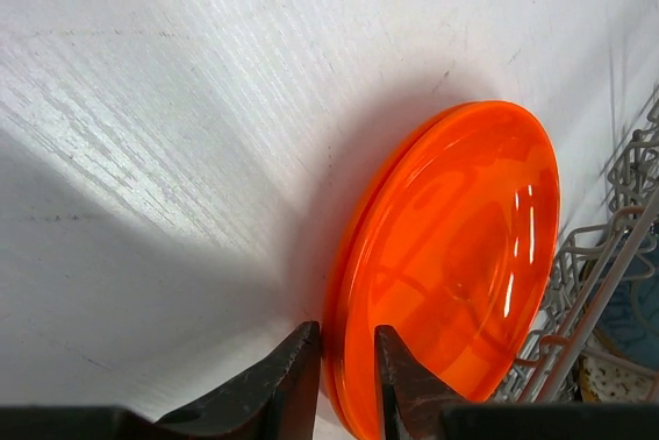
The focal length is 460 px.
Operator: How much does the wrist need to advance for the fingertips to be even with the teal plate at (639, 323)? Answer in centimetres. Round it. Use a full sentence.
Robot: Ignoring sideways offset, the teal plate at (639, 323) is ahead of the fingertips along the gripper's pointing direction by 10 centimetres.
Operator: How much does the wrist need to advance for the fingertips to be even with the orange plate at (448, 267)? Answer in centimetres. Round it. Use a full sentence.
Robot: Ignoring sideways offset, the orange plate at (448, 267) is ahead of the fingertips along the gripper's pointing direction by 6 centimetres.
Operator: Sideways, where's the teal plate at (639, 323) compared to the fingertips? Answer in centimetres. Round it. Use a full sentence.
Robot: Compared with the fingertips, the teal plate at (639, 323) sits off to the side by 20 centimetres to the right.
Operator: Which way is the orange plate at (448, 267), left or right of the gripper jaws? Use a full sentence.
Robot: Relative to the gripper, the orange plate at (448, 267) is on the right.
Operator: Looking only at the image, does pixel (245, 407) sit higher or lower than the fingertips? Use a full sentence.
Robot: In the image, pixel (245, 407) appears lower than the fingertips.
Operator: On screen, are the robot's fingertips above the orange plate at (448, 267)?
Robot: No.
